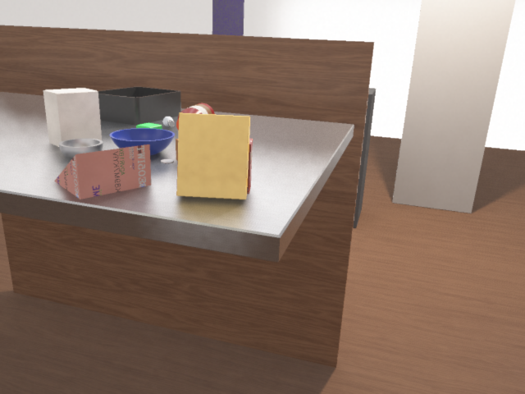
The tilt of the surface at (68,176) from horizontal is 90°.
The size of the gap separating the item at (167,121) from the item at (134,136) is 14 cm.
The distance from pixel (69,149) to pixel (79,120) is 9 cm.
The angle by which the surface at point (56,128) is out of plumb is 1°.
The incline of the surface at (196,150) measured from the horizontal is 76°.
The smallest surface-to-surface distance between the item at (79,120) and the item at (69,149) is 2 cm.
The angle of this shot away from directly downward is 70°.
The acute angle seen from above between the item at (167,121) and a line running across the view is 62°.
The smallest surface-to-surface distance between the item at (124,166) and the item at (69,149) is 8 cm.
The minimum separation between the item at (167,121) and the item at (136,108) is 4 cm.
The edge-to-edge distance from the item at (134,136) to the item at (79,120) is 5 cm.
